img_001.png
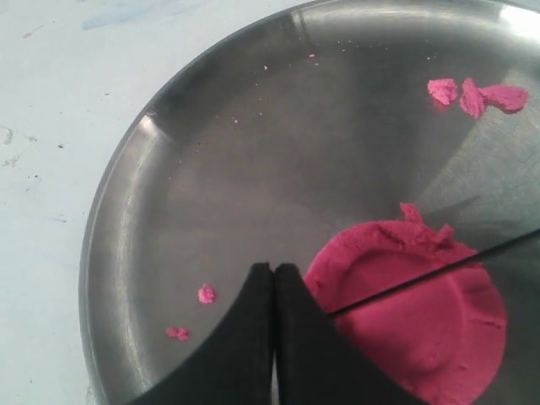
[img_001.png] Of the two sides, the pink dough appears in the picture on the right.
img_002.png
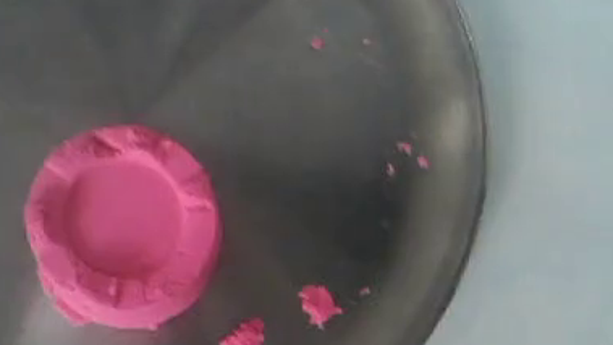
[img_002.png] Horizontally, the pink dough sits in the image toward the left.
